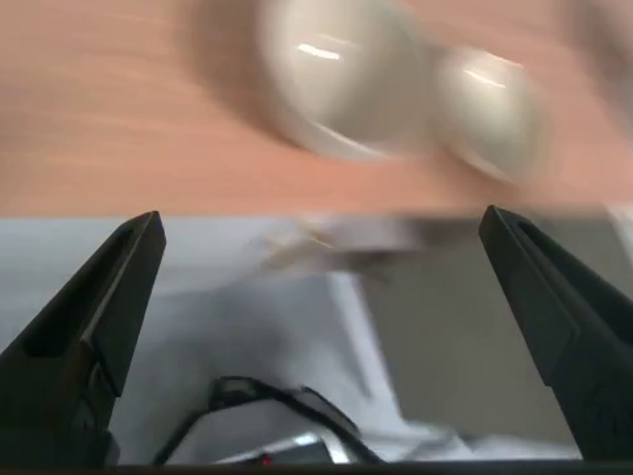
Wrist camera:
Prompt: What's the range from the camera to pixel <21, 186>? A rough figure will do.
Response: 22 cm

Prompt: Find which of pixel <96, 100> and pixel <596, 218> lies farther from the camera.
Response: pixel <596, 218>

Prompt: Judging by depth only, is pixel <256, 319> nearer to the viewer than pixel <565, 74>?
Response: no

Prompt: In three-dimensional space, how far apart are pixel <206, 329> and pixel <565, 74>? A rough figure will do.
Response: 86 cm

